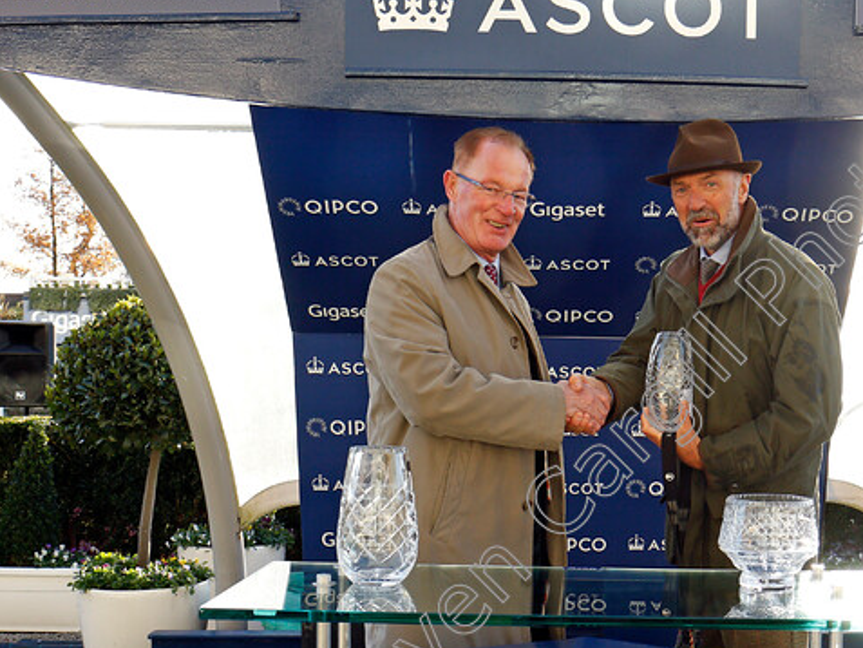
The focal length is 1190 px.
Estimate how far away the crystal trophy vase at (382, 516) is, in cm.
208.4
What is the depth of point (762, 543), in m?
2.086
